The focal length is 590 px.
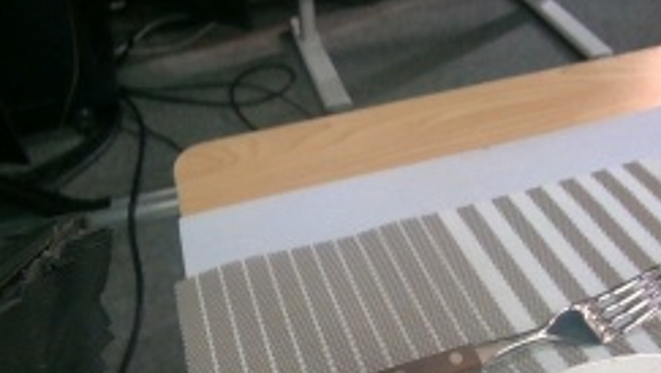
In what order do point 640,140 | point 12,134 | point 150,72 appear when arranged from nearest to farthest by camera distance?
point 640,140 → point 12,134 → point 150,72

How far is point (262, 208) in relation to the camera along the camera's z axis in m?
0.347

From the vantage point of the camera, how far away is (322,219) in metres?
0.338

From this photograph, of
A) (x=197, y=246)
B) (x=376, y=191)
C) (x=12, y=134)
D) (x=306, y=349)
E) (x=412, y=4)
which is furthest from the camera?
(x=412, y=4)

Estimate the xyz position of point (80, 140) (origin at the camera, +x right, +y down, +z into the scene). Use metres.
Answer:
(-0.601, -0.110, 1.423)

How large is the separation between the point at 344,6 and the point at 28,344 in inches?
74.67

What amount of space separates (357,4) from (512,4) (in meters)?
0.480

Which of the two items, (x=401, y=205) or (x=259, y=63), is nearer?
(x=401, y=205)

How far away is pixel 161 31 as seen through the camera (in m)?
1.829

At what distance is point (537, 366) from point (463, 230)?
0.089 m

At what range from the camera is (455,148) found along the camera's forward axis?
413 millimetres

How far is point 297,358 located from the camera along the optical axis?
10.67 inches

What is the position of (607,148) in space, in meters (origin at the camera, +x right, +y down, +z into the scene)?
(0.176, -0.024, 0.373)

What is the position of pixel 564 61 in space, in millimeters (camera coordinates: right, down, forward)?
(626, -333, 1584)

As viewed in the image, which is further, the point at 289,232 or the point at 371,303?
the point at 289,232

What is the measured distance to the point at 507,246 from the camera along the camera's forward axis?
1.035ft

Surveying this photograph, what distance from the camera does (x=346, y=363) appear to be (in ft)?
0.876

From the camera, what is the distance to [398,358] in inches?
10.53

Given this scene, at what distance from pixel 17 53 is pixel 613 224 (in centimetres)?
115.9

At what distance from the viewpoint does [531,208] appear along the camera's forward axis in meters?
0.336

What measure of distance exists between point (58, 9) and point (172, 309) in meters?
0.607

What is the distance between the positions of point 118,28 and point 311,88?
0.703 meters
